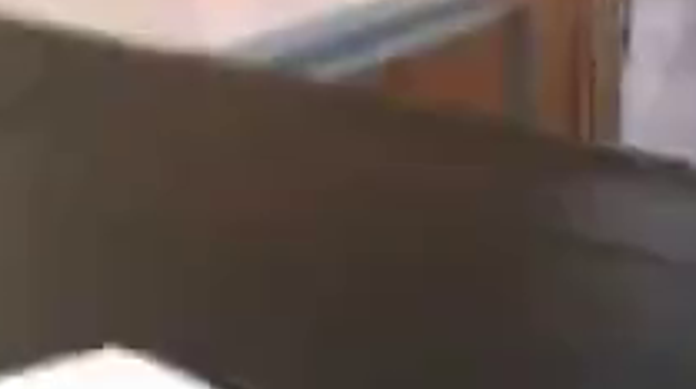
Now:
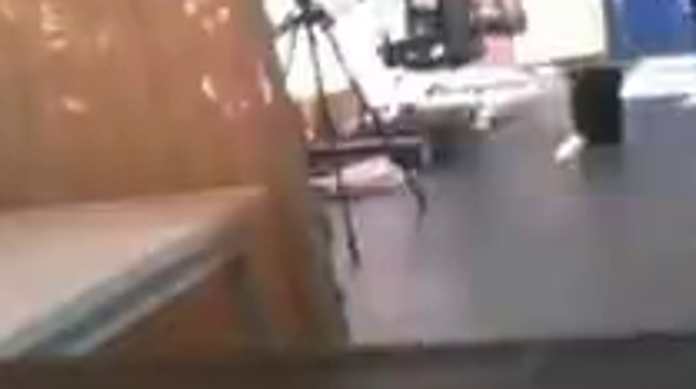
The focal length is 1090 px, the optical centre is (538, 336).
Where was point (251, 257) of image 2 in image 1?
[534, 14]
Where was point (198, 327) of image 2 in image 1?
[458, 80]
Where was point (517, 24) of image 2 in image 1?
out of view
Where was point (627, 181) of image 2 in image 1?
out of view
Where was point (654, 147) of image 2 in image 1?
out of view
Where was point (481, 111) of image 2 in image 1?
out of view
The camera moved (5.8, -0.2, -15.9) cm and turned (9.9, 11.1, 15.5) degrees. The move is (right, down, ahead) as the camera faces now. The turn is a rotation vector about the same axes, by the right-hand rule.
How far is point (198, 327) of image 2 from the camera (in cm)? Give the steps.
In image 1: (458, 80)
Lens distortion: small
Corrected for the turn = (458, 80) rotated by (-9.9, -11.1, -15.5) degrees = (204, 325)
Shift in x = 204 − 198 = 6 px, too small to triangulate
Depth by eye ≈ 139.2 cm
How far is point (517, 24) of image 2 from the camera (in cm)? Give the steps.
In image 1: out of view, so can't triangulate
Depth by eye ≈ 688.0 cm
